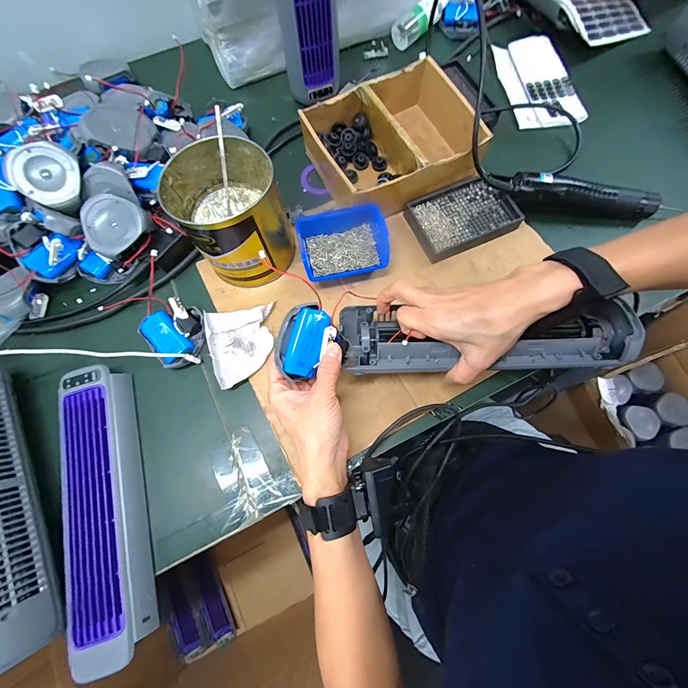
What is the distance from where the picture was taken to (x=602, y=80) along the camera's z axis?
0.551 m

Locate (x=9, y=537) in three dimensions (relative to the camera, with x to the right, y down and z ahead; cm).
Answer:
(-32.7, 18.9, 31.2)

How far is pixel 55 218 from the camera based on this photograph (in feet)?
1.280

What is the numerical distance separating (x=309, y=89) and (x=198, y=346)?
0.440m

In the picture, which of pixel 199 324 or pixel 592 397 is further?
pixel 592 397

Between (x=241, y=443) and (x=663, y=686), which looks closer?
(x=663, y=686)

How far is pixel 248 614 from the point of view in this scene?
2.895 ft

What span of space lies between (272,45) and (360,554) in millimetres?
733

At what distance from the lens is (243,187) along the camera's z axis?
416 mm

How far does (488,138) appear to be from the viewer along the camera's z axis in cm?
40.8

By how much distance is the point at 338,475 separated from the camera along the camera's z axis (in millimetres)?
299

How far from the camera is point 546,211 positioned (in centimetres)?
44.0

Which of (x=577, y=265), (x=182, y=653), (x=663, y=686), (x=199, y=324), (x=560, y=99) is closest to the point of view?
(x=663, y=686)

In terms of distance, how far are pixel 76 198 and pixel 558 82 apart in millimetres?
741

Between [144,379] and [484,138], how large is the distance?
534 mm

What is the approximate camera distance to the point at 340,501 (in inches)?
11.31

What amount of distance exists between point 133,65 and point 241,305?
0.490 meters

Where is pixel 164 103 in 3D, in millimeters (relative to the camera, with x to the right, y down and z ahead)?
(-264, -354, 471)

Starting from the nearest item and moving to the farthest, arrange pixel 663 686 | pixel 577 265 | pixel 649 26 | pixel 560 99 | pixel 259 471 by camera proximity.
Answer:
pixel 663 686 → pixel 577 265 → pixel 259 471 → pixel 560 99 → pixel 649 26

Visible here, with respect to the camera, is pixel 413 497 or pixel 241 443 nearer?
pixel 241 443

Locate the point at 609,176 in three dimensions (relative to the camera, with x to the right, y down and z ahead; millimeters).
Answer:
(457, -288, 551)

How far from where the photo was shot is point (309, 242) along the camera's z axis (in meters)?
0.432

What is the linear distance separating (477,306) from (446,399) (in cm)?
14.2
